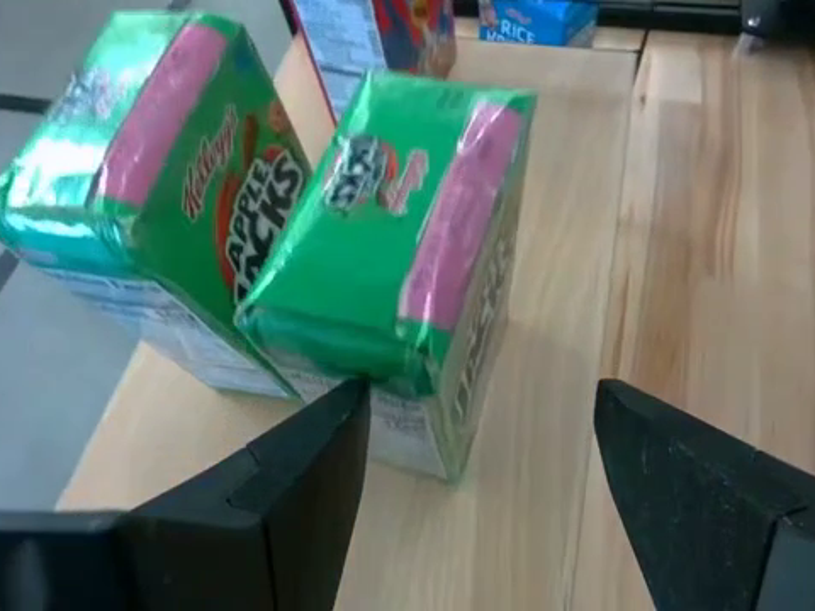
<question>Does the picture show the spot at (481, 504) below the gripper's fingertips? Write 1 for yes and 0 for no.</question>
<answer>1</answer>
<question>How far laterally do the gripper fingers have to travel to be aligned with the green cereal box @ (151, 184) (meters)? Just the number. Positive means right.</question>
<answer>-0.075</answer>
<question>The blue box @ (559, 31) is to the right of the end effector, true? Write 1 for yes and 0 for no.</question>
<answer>1</answer>
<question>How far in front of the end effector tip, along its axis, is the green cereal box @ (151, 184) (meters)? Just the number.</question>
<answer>0.029</answer>
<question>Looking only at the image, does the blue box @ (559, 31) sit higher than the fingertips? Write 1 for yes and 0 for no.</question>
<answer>1</answer>
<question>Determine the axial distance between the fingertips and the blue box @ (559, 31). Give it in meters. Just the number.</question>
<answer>0.301</answer>
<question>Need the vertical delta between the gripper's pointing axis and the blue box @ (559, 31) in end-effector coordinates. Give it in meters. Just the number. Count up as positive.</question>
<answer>+0.105</answer>
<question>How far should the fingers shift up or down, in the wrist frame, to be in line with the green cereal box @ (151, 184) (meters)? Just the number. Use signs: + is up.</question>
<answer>+0.040</answer>
